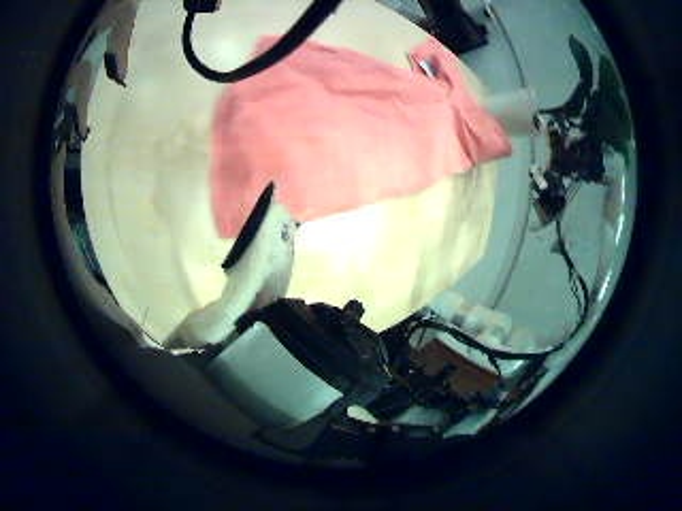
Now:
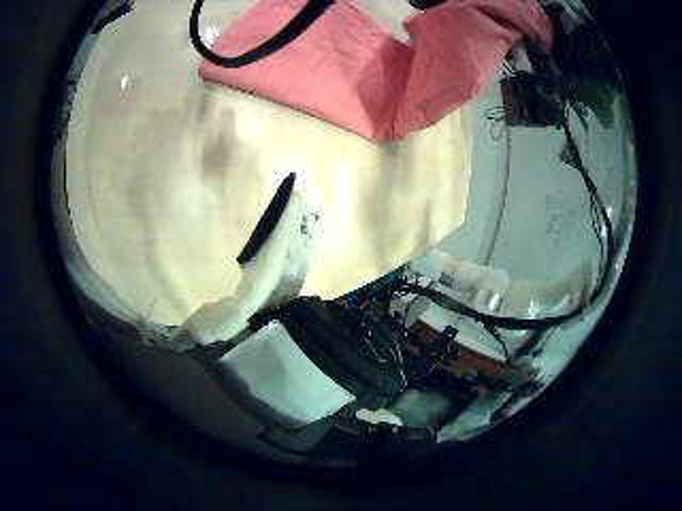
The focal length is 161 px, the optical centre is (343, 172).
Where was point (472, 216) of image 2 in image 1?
[493, 240]
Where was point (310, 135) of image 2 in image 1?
[337, 243]
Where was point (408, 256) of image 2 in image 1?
[423, 302]
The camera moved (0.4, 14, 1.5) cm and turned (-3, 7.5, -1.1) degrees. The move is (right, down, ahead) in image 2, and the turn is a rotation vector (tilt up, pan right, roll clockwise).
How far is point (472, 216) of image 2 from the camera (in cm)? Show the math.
Same point in image 1: (493, 240)
Lens distortion: too large to triangulate
Estimated depth ≈ 94.3 cm
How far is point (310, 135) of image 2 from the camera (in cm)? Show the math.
Same point in image 1: (337, 243)
Lens distortion: small
Without the rotation = (337, 243) rotated by (3, -7.5, 1.1) degrees = (315, 234)
Shift in y = 234 − 135 = 99 px
Pixels from centre = 234 − 172 = 62 px
Depth = (focal length × move down − pixels from centre × move ahead) ÷ shift = (161 × 14 − 62 × 1.5) ÷ 99 = (2254 − 93) ÷ 99 = 2161 ÷ 99 = 21.8 cm
